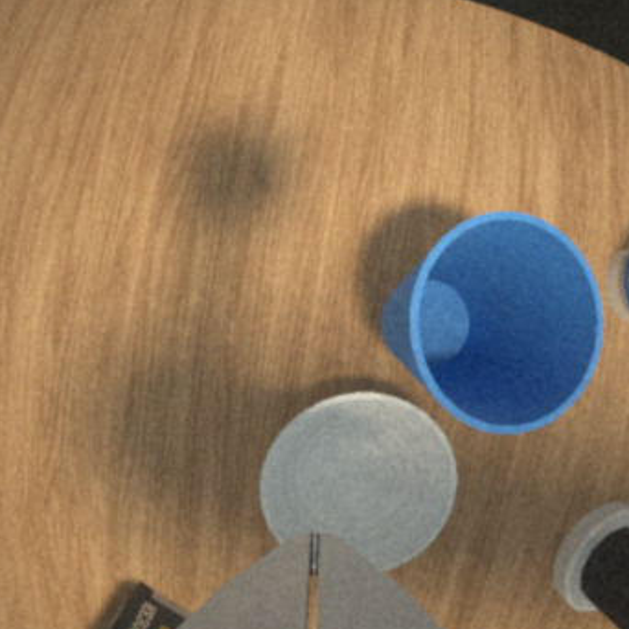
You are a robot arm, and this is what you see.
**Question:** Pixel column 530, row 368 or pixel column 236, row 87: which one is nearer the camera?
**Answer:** pixel column 530, row 368

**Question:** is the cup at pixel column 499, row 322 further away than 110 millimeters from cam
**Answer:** yep

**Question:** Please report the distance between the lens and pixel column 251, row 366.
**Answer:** 256 millimeters

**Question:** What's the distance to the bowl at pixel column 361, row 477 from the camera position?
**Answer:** 253 millimeters

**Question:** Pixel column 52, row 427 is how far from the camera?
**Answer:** 250 millimeters

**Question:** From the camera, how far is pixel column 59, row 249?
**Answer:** 253 millimeters

